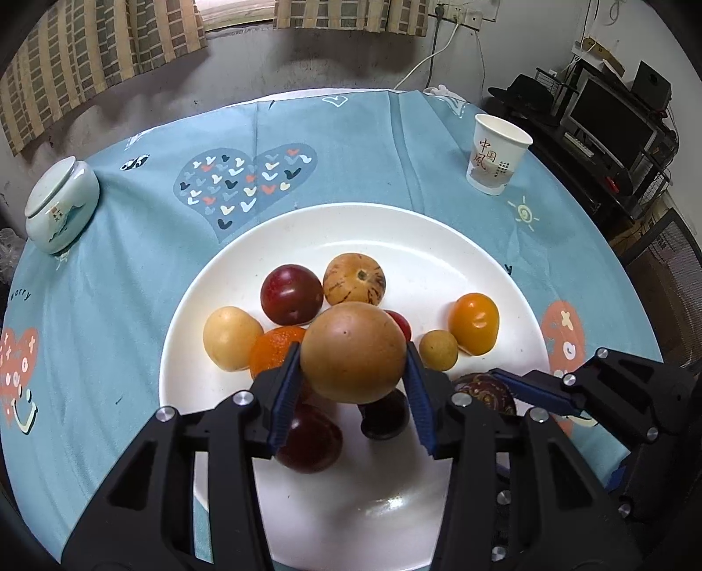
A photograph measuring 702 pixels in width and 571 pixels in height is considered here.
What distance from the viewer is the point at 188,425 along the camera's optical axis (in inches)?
2.55

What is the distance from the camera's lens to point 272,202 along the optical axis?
0.815 ft

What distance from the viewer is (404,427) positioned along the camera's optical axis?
13.8 cm

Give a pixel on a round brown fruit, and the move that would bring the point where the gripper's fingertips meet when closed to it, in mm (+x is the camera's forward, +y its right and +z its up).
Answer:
(353, 351), offset (-34, 1, 8)

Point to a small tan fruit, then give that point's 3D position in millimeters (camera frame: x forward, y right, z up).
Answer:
(438, 350), at (159, 54, -45)

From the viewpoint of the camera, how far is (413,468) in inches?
5.31

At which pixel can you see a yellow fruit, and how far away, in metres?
(230, 337), 0.140 metres

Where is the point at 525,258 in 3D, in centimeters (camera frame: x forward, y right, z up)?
(23.4, 17.8, 2.0)

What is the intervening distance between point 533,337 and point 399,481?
0.443 feet

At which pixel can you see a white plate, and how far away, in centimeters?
(439, 237), 20.4 centimeters

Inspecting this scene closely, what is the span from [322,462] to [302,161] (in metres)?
0.283

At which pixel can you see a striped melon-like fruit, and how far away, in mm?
(354, 279), 166 mm

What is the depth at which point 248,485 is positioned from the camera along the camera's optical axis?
4.4 centimetres

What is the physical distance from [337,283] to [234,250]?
0.077 meters

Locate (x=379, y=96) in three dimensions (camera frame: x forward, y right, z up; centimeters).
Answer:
(37.7, 4.8, 30.5)

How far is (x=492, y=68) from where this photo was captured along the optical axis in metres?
0.775

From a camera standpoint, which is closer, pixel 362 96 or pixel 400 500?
pixel 400 500

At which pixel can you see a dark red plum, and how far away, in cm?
[290, 293], 15.6 cm

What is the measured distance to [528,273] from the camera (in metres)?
0.225

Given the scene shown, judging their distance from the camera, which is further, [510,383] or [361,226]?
[361,226]

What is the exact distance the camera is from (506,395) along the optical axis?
11.4 cm

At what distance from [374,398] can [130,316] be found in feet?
0.689

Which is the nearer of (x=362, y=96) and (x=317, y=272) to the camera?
(x=317, y=272)
